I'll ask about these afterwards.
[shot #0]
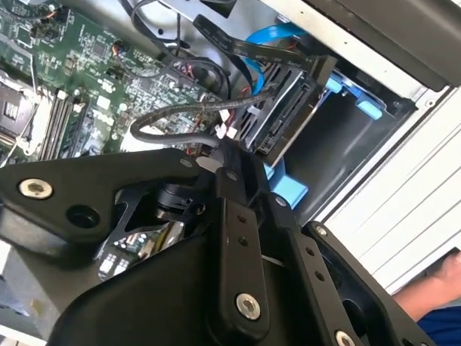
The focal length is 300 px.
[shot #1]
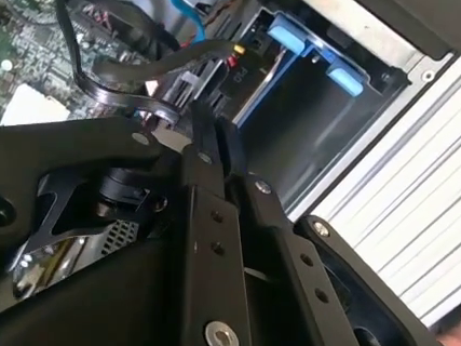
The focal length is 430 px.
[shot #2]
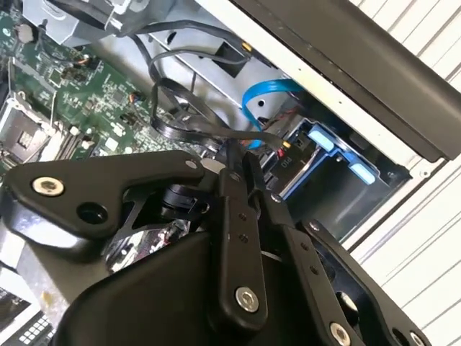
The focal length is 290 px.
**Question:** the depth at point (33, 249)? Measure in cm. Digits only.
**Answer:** 6.7

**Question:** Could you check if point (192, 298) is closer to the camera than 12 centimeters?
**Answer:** Yes

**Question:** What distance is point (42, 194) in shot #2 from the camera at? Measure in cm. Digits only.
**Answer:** 7.0

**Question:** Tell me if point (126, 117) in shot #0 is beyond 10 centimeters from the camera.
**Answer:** Yes

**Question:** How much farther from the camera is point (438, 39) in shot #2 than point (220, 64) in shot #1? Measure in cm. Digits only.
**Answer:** 7.9

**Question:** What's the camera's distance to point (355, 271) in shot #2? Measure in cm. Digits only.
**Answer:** 10.5

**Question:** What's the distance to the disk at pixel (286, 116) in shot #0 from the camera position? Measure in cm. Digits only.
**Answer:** 20.3

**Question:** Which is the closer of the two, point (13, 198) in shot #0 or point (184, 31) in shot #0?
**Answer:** point (13, 198) in shot #0

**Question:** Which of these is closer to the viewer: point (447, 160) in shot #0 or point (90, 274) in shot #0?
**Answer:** point (90, 274) in shot #0

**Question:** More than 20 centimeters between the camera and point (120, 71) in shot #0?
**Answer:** Yes

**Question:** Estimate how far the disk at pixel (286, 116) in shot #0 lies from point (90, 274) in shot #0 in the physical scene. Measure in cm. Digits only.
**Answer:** 16.4

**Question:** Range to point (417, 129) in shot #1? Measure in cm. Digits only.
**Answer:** 36.3

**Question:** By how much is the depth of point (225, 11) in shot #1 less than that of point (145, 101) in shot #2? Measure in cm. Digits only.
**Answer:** 10.9

